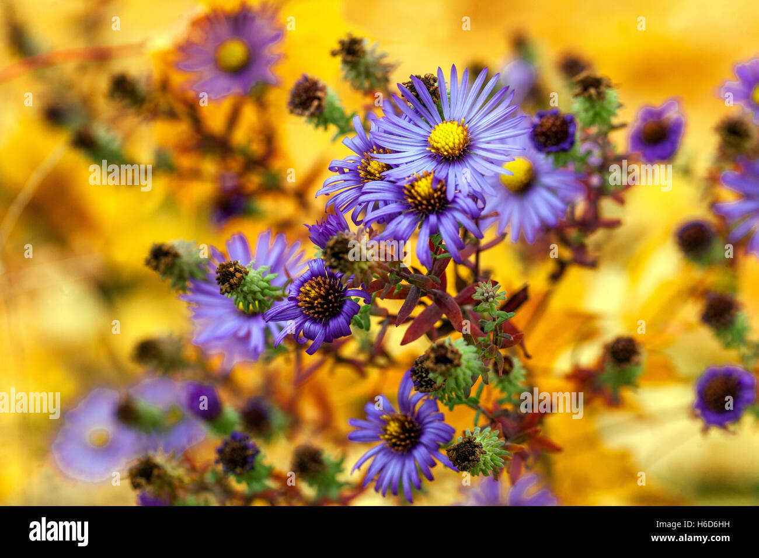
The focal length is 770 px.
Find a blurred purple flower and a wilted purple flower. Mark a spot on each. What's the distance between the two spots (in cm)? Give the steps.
Blurred purple flower: at (657, 132), depth ~ 21.6 cm
Wilted purple flower: at (402, 440), depth ~ 16.2 cm
Offset across the image ~ 10.4 cm
Depth offset = 21.6 - 16.2 = 5.4 cm
Distance = sqrt(offset across the image**2 + depth offset**2) = sqrt(10.4**2 + 5.4**2) = 11.7 cm
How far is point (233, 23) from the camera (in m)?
0.25
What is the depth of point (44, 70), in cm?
30.0
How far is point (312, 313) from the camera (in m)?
0.15
